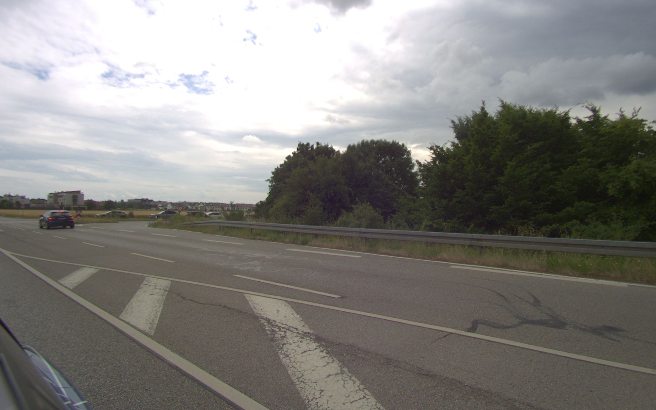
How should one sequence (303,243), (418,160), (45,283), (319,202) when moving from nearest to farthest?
(45,283) < (303,243) < (418,160) < (319,202)

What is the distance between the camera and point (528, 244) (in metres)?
8.36

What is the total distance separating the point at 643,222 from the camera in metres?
12.4

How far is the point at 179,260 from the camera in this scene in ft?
32.5

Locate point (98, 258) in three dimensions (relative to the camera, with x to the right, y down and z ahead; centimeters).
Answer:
(-688, 164, 1046)

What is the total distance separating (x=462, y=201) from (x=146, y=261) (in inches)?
491

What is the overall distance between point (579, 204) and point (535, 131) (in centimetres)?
347

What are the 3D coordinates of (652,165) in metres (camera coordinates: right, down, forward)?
(11.79, -1.34, 12.20)

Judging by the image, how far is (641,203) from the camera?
1351 centimetres

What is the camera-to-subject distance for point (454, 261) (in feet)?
29.2

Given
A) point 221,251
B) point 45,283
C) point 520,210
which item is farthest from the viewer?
point 520,210

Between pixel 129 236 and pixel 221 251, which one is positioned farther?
pixel 129 236

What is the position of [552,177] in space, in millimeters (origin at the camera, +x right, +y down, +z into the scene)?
(9382, -1058, 13942)

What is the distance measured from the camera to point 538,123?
14826 millimetres

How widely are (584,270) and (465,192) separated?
28.4 ft

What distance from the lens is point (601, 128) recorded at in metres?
14.7

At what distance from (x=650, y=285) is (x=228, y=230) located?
17.8m

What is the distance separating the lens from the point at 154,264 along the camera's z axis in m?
9.14

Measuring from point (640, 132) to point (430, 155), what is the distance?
308 inches

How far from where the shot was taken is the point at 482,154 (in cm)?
1511

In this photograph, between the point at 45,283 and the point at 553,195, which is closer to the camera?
the point at 45,283

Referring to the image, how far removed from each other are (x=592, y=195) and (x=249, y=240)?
15971 millimetres

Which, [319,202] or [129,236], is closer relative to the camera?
[129,236]
